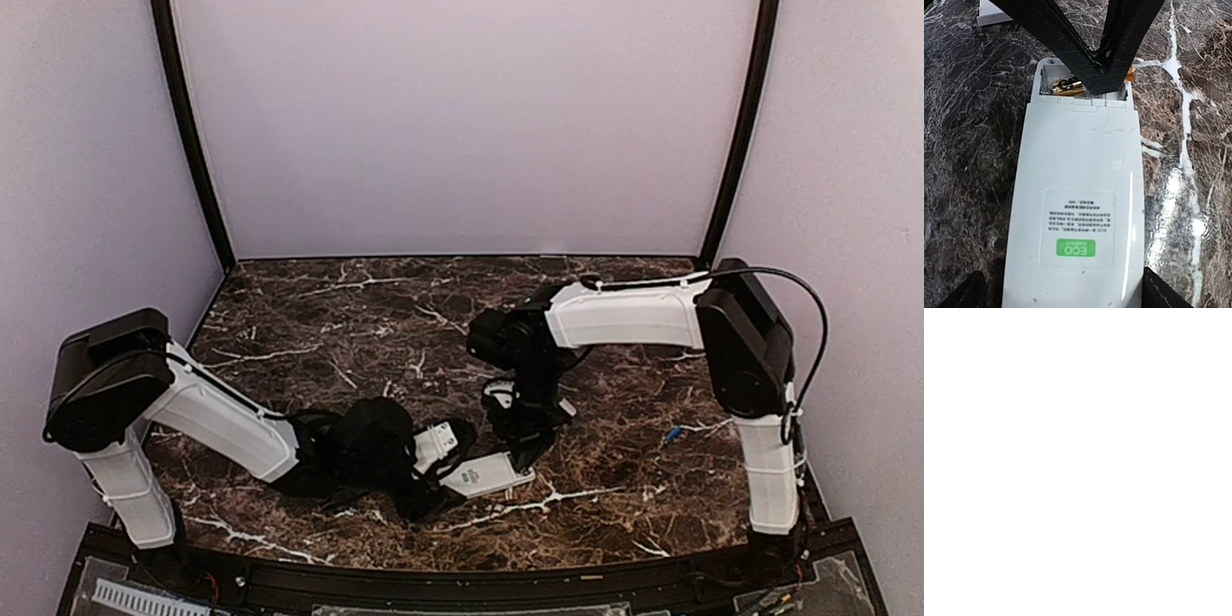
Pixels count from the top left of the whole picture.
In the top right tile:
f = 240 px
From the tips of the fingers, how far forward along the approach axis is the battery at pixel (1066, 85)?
Around 61 mm to go.
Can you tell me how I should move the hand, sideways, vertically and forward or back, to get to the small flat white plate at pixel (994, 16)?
Head 51 mm left, 120 mm up and 124 mm forward.
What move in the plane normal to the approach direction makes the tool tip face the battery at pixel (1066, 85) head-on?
Shift it 2 mm right and 71 mm up.
